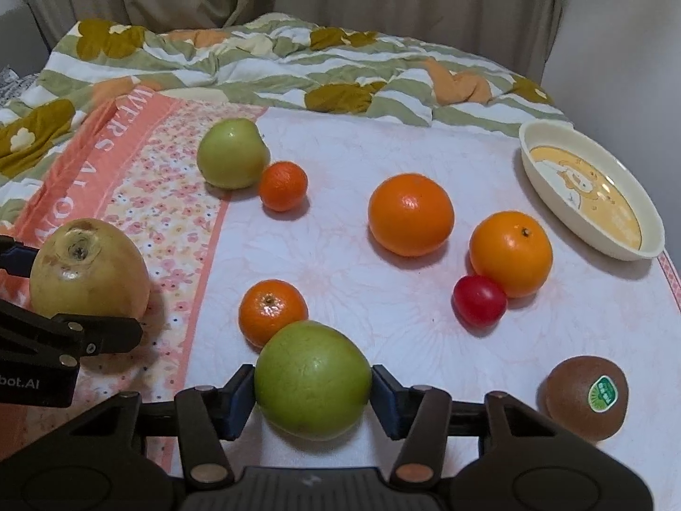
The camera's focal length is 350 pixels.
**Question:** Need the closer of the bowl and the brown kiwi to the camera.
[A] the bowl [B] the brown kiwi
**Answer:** [B]

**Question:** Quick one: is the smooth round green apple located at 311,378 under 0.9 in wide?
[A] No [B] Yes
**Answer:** [A]

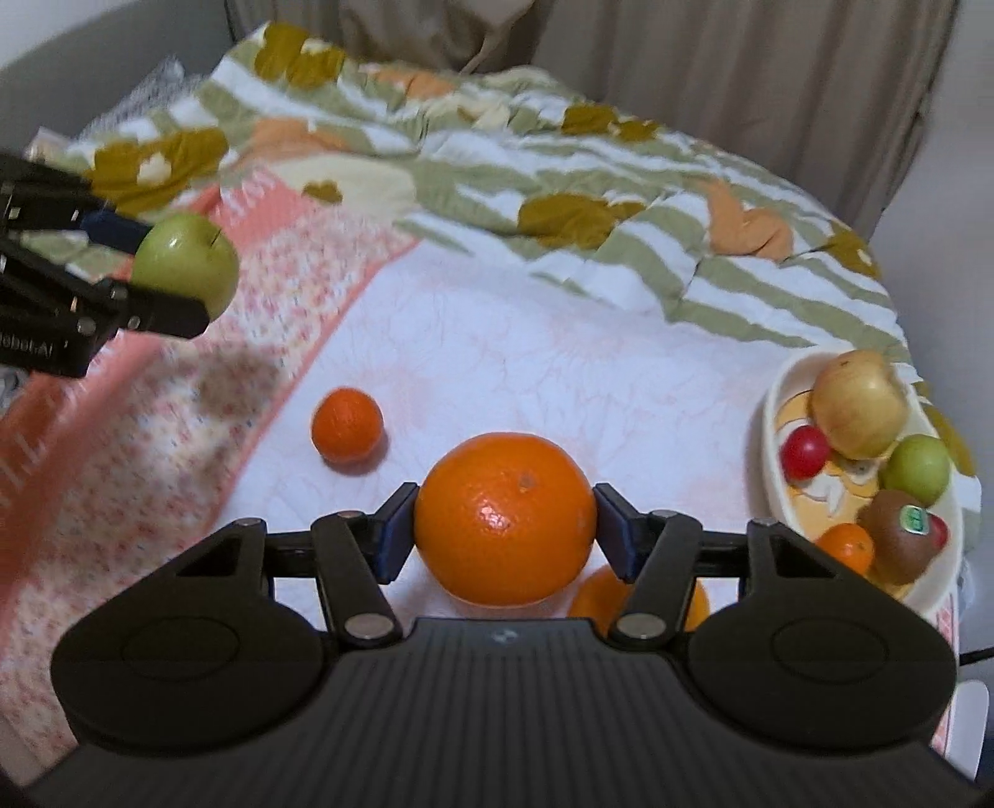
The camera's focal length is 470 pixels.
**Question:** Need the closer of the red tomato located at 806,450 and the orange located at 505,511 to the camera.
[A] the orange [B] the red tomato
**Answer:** [A]

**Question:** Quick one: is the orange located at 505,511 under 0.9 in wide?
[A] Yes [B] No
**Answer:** [B]

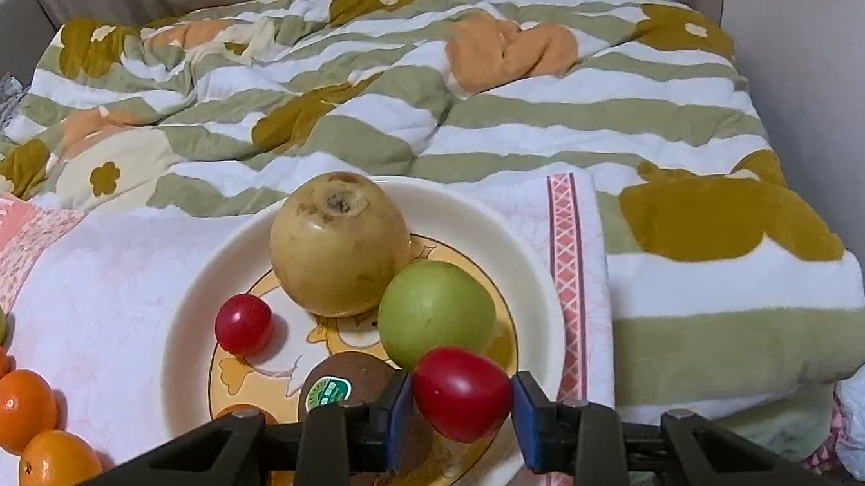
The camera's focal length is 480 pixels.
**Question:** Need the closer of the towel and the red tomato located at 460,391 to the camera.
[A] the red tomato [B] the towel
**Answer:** [A]

